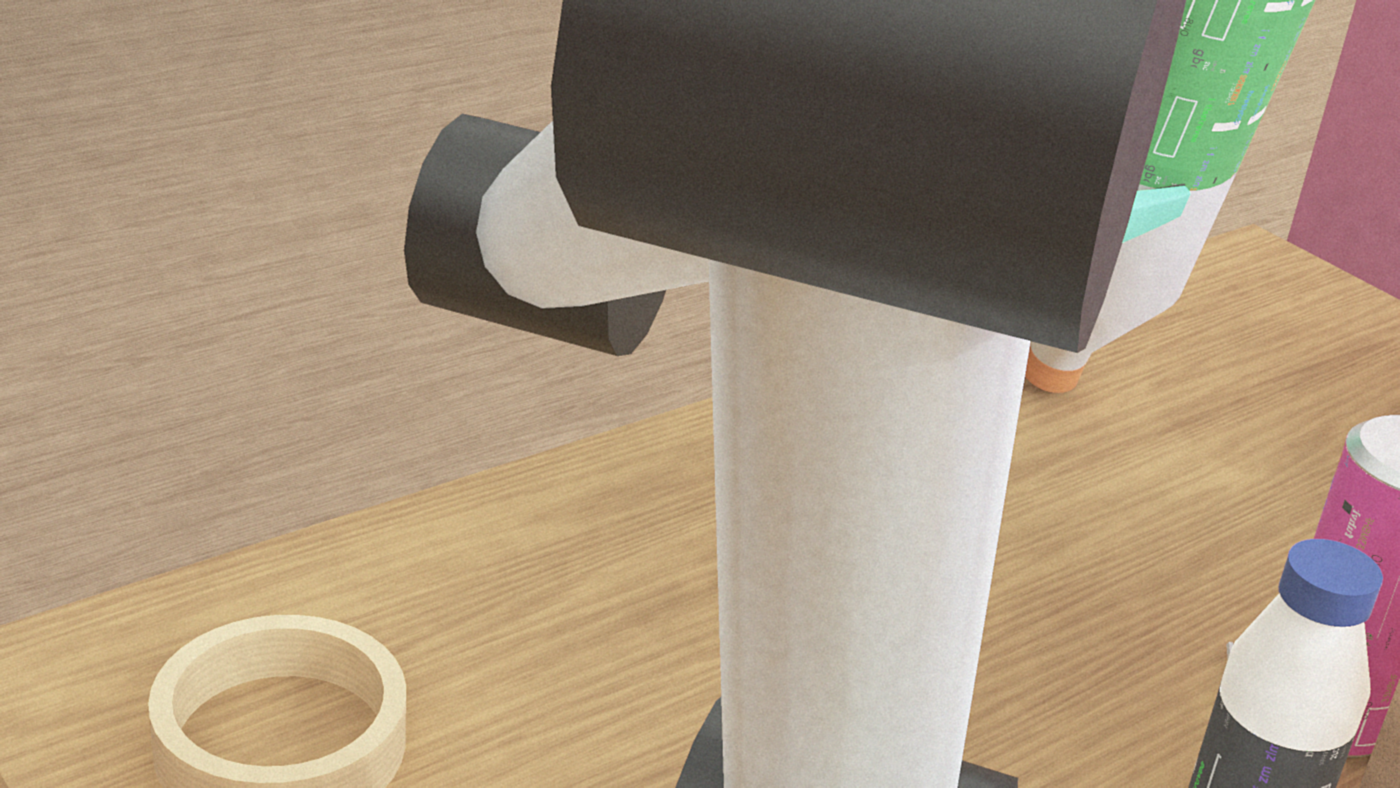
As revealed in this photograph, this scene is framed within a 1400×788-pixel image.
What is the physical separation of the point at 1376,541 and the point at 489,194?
1.152ft

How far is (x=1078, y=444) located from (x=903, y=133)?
684mm

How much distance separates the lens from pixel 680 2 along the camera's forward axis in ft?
0.909

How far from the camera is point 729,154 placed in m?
0.284

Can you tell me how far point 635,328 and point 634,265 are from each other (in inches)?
11.04

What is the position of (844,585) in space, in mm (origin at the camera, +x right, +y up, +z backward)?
(29, -38, -373)

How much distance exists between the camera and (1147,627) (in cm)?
81.3

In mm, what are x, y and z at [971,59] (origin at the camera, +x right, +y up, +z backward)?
(38, 47, -266)

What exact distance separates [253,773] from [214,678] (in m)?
0.073

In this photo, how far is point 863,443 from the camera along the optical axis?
0.337 meters

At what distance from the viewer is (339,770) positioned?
2.171ft

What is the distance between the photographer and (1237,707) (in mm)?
629

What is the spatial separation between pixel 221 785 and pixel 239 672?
7.8cm

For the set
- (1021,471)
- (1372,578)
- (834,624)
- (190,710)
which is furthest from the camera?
(1021,471)

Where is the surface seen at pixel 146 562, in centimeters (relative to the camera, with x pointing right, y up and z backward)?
(-53.9, -16.4, -183.5)

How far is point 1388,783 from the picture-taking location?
660 millimetres

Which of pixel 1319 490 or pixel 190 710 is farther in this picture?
pixel 1319 490

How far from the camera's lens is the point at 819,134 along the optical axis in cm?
27.6

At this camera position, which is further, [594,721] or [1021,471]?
[1021,471]

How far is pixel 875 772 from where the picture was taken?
0.431 m

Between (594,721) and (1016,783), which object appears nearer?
(1016,783)

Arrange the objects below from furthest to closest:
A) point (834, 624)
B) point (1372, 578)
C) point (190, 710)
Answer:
point (190, 710), point (1372, 578), point (834, 624)

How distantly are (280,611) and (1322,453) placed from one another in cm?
52.1
